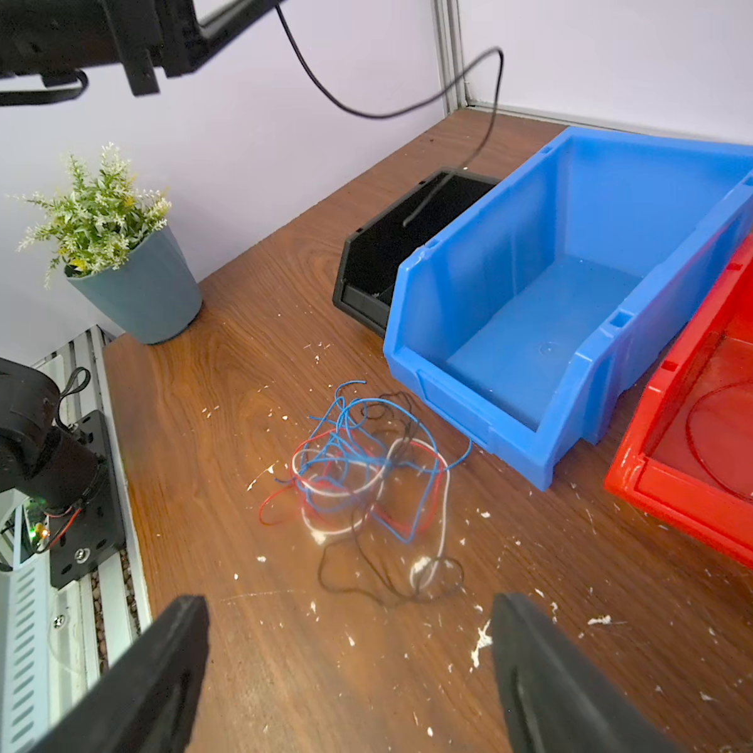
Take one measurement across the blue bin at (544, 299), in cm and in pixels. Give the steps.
Real size ≈ 25.5 cm
Edge pixels: (449, 421), (659, 138)
Size in pixels = √((659 - 449)² + (421 - 138)²) = 352 px
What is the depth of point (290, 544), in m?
0.337
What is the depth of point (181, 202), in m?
0.631
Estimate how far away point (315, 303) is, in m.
0.535
